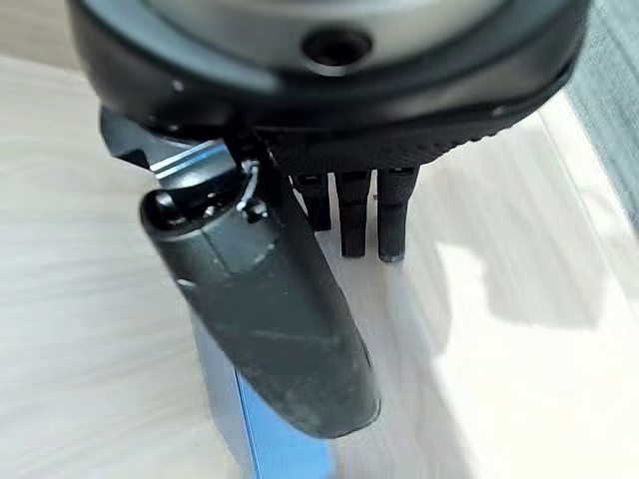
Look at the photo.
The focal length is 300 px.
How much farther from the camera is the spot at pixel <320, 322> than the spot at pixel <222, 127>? 2 cm behind.
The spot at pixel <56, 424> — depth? It's about 23 cm away.
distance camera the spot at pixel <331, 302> The camera is 8 cm from the spot at pixel <331, 302>.
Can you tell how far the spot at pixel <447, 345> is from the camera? 16 cm from the camera.
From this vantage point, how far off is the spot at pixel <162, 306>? It's about 32 cm away.
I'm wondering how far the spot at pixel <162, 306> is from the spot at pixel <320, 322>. 30 cm
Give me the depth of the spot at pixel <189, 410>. That's 30 cm.
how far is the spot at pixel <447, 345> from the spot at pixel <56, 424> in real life 30 cm
